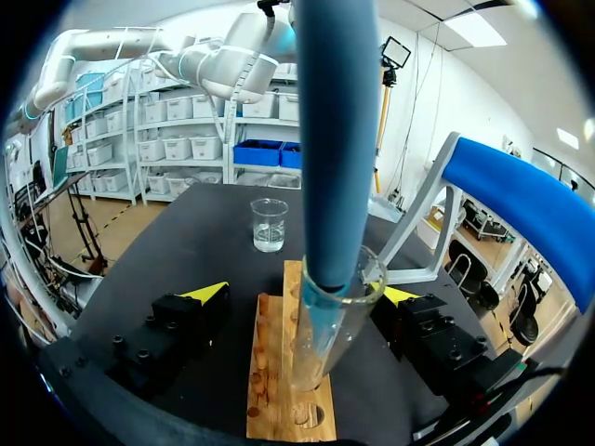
Which object, point (190,263) or point (178,124), has more distance to the camera?
a) point (190,263)
b) point (178,124)
b) point (178,124)
What is the distance between the camera and point (428,103)?
a) 3.4 m
b) 1.9 m
b) 1.9 m
Is point (392,245) at less than 0.1 m from the camera?
a) No
b) Yes
a) No
How far away from the viewer does point (218,177) sit?
a) 1.9 m
b) 1.3 m
c) 2.9 m
a) 1.9 m
How far from the camera would you say point (291,170) is?
a) 1.1 m
b) 0.4 m
c) 0.7 m
d) 1.7 m
d) 1.7 m
In this image, is point (150,105) over 0.57 m away from the camera?
a) Yes
b) No
a) Yes
